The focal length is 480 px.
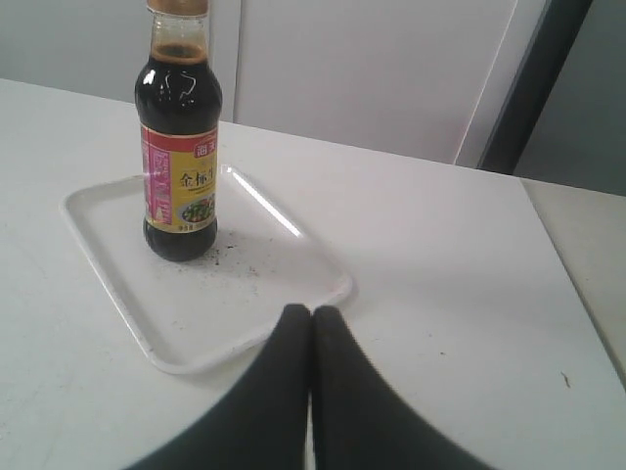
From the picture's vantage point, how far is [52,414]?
0.316m

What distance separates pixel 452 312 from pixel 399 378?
3.94 inches

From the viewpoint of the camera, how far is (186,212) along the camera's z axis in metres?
0.409

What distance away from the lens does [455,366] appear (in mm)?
399

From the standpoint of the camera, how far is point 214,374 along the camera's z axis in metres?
0.358

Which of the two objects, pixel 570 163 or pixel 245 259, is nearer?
pixel 245 259

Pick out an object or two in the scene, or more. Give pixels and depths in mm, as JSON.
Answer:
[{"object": "bottle", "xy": [180, 147], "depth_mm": 371}, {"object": "tray", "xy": [118, 283], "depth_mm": 414}]

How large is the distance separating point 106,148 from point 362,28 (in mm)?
596

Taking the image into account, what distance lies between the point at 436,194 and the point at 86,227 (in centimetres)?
41.0

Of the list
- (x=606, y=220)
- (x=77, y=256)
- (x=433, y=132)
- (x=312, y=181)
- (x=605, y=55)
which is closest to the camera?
(x=77, y=256)

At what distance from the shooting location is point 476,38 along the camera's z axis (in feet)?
3.162

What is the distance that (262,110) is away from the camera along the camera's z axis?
109.7 cm

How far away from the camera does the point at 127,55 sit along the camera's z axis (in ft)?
3.342

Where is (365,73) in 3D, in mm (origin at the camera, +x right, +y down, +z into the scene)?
(113, -295, 1017)

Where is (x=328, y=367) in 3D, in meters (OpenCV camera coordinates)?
(0.003, 0.028, 0.087)

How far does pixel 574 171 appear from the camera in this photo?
102.8 cm

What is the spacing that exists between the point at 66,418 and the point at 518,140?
98.9 cm

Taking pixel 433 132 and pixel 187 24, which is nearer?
pixel 187 24
